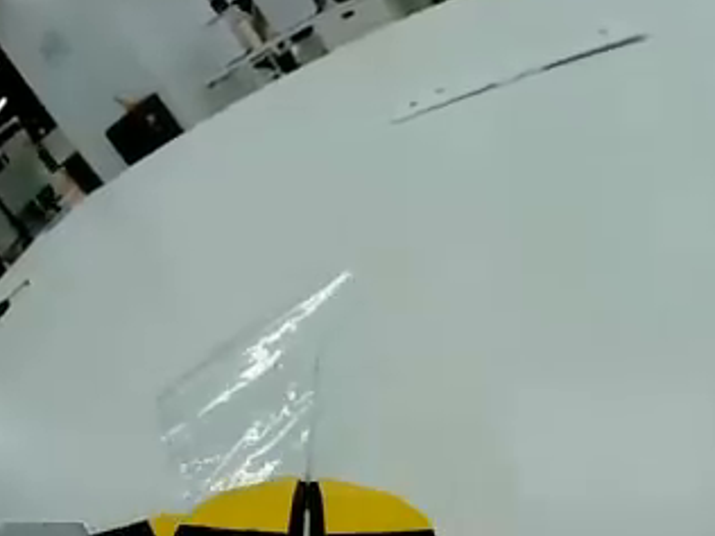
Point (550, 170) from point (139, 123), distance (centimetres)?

My estimate is 251.1 centimetres.

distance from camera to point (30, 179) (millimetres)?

Approximately 4895 millimetres.

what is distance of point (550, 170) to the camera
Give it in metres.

It's 0.303 metres away.

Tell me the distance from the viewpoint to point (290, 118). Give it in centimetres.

It's 76.7 centimetres away.

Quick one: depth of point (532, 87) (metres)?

It's 0.408 metres away.

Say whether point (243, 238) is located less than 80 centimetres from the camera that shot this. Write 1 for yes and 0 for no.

1

